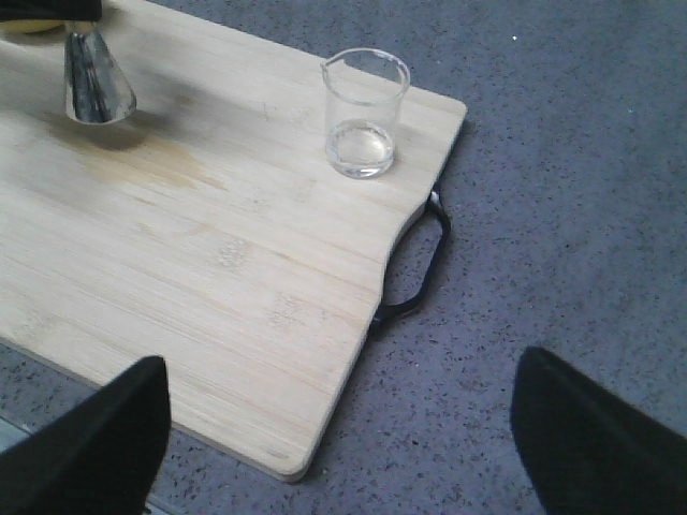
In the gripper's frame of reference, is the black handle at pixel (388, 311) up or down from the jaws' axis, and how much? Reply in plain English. You'd move 5.9 cm down.
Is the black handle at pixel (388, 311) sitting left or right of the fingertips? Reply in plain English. For the black handle at pixel (388, 311), it's right.
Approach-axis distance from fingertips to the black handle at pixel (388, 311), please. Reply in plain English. It's 14.9 cm.
